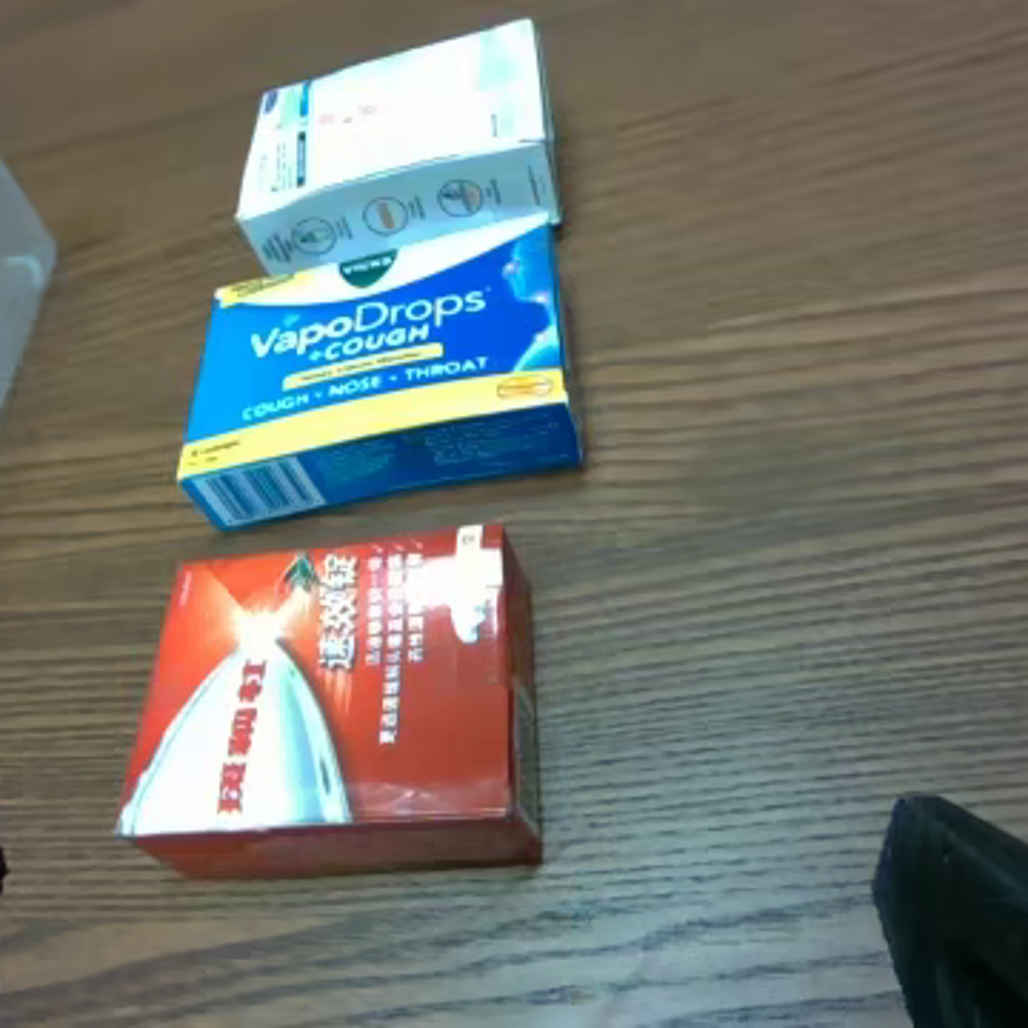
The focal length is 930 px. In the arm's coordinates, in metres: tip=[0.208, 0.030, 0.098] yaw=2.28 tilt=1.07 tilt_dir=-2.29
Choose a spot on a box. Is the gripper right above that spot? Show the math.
Box: at (335, 741)
Spot straight below the gripper: (565, 1010)
Gap right in the image ≈ -0.041 m
Gap up in the image ≈ 0.049 m
Image right, in the arm's axes = (cos(yaw), sin(yaw)) = (cos(2.28), sin(2.28)) = (-0.651, 0.759)
Image up, in the arm's axes = (-sin(yaw), cos(yaw)) = (-0.759, -0.651)
Move = gap right × image right + gap up × image up = -0.041 × (-0.651, 0.759) + 0.049 × (-0.759, -0.651) = (-0.010, -0.063) m
Target = tip + move = (0.208, 0.030) + (-0.010, -0.063) = (0.198, -0.033) m
Distance to move = √((-0.010)² + (-0.063)²) = 0.064 m
Lined up (within 0.02 m)? 0.064 ≥ 0.02, so no
